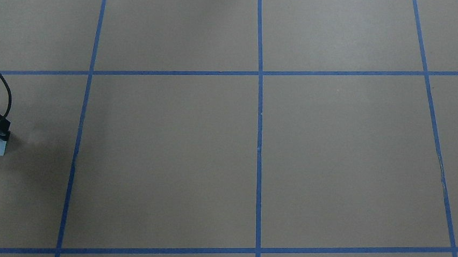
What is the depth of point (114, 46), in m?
0.92
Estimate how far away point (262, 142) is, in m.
0.84
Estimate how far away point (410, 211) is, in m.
0.79
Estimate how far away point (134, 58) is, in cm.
90.9
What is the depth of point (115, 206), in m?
0.79
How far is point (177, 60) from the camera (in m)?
0.91
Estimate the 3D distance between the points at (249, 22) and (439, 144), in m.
0.54
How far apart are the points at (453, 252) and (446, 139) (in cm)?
24.2
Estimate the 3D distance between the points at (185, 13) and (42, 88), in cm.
38.3
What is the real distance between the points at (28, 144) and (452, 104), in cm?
95.9
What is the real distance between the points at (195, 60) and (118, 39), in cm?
20.4
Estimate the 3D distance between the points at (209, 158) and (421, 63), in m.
0.56
